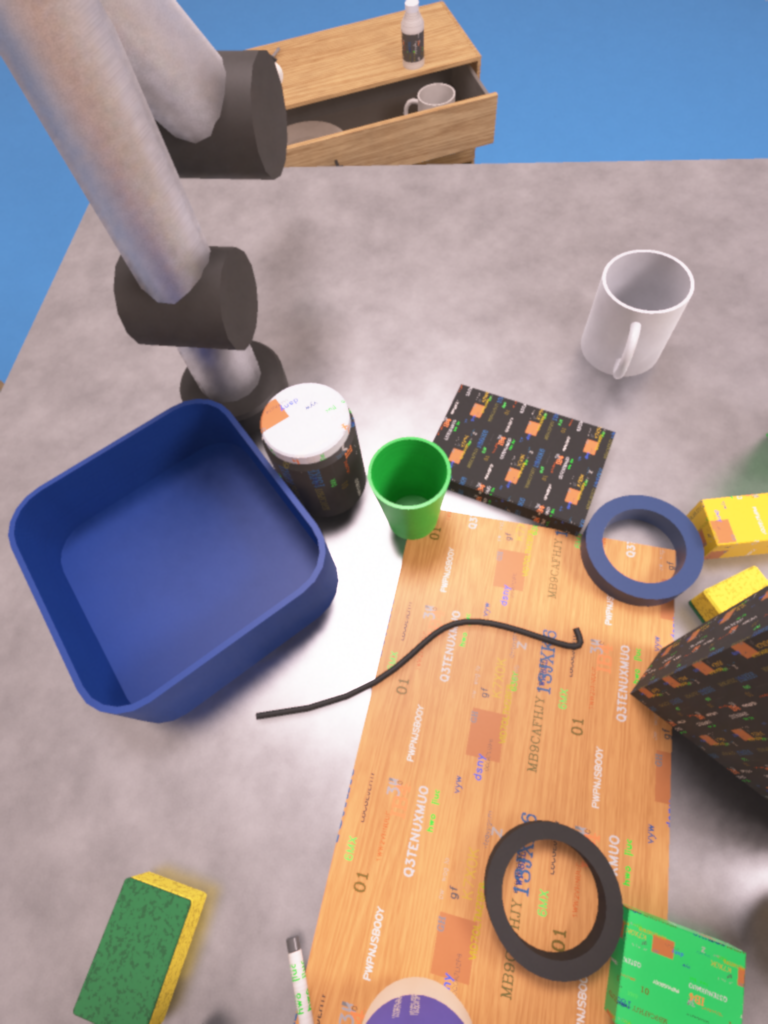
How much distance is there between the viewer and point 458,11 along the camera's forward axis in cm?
261.1

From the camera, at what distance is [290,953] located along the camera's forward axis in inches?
17.09

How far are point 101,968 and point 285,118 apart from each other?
0.719 metres

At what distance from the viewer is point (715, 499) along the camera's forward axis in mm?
537

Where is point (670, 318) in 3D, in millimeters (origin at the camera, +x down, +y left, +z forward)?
(-197, -292, 577)

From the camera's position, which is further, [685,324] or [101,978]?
[685,324]

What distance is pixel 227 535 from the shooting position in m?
0.601

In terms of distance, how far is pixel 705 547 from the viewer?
0.539 metres

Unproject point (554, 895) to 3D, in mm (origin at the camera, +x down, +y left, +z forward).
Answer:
(301, -134, 445)

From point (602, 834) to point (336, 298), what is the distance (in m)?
0.656

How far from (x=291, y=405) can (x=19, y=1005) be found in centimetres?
52.8

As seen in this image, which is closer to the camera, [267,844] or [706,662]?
[706,662]

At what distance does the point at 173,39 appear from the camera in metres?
0.390

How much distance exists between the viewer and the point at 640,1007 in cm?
38.9

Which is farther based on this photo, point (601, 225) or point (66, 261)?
point (66, 261)

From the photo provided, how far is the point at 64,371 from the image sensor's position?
2.377ft

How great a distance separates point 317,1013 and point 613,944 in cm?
22.5

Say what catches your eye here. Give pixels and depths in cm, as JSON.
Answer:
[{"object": "mug", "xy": [623, 323], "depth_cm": 58.8}, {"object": "jar", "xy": [315, 448], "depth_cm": 49.7}]
